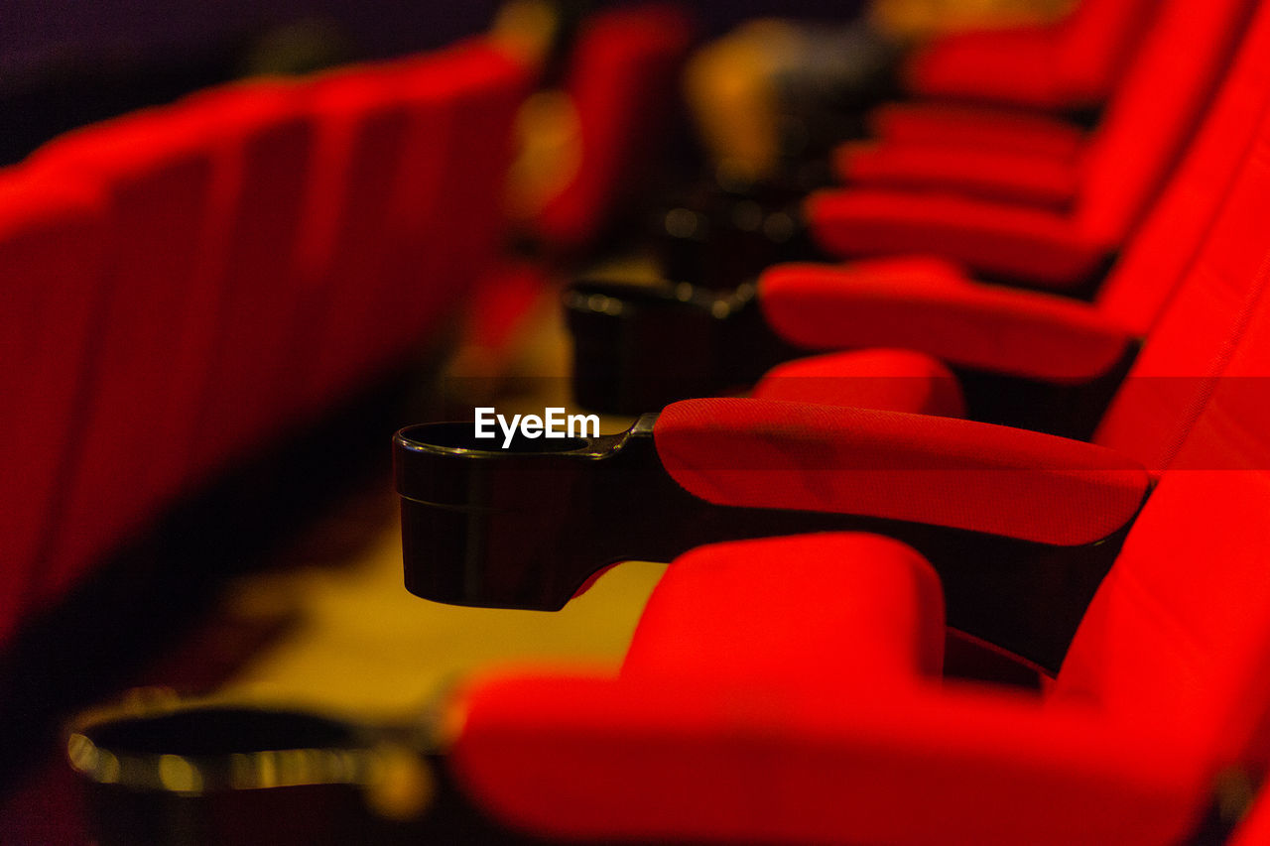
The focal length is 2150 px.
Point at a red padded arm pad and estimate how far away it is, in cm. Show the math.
Position in the image: (901, 466)
Endpoints: (657, 439), (1141, 497)
Size in the image = sqrt((1141 - 657)**2 + (497 - 439)**2) = 487 px
Actual size ~ 23.2 cm
Distance = focal length * actual size / size in the image = 2150 * 23.2 / 487 = 102.4 cm
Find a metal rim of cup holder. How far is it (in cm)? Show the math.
Position in the image: (211, 768)
Endpoints: (66, 745), (379, 752)
Size in the image = sqrt((379 - 66)**2 + (752 - 745)**2) = 313 px
Actual size ~ 11.9 cm
Distance = focal length * actual size / size in the image = 2150 * 11.9 / 313 = 81.7 cm
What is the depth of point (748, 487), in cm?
104.4
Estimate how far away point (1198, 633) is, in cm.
95.3
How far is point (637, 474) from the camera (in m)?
1.052
